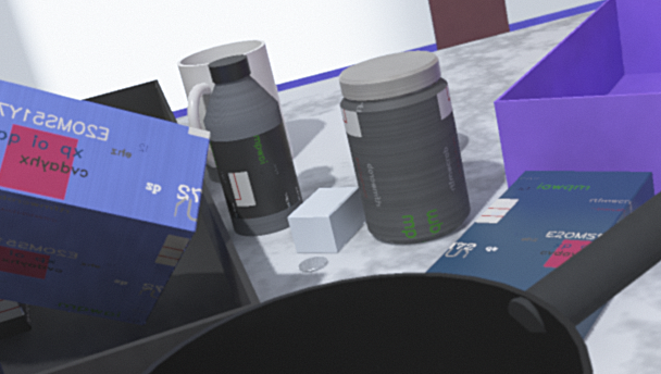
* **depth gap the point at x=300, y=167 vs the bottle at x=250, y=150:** 15.6 centimeters
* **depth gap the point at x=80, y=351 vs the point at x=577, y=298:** 25.2 centimeters
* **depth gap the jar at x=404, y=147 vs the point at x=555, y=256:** 11.4 centimeters
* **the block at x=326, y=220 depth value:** 65.2 centimeters
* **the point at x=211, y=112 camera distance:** 70.4 centimeters
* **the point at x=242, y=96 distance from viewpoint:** 69.6 centimeters
